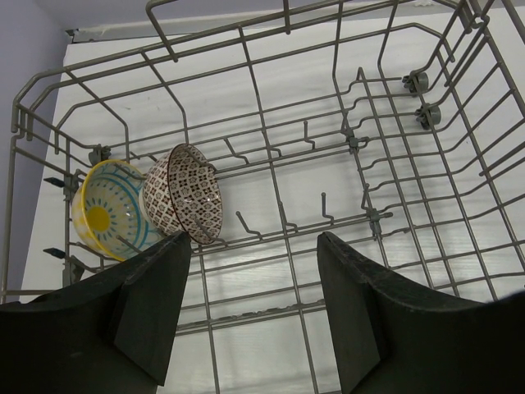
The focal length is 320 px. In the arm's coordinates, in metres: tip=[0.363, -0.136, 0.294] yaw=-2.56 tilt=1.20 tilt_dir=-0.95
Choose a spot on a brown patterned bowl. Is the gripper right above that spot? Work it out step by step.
Brown patterned bowl: pixel (194, 186)
Going straight down, the gripper lands at: (283, 277)
Error right in the picture ≈ -0.109 m
Error up in the picture ≈ 0.113 m
Picture right, in the arm's axes = (cos(yaw), sin(yaw)) = (cos(-2.56), sin(-2.56)) = (-0.836, -0.549)
Picture up, in the arm's axes = (-sin(yaw), cos(yaw)) = (0.549, -0.836)
Move = error right × picture right + error up × picture up = -0.109 × (-0.836, -0.549) + 0.113 × (0.549, -0.836) = (0.153, -0.035) m
New position = tip + move = (0.363, -0.136) + (0.153, -0.035) = (0.516, -0.171) m
Distance to move = √(0.153² + (-0.035)²) = 0.157 m
Lined up (within 0.02 m)? 0.157 ≥ 0.02, so no
